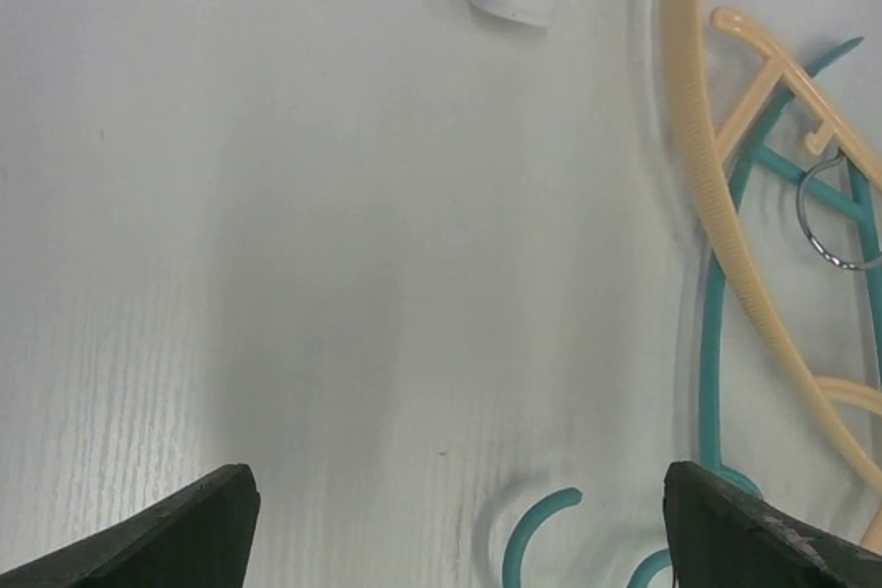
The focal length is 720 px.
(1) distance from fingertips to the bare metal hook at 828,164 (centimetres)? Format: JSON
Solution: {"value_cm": 23.9}
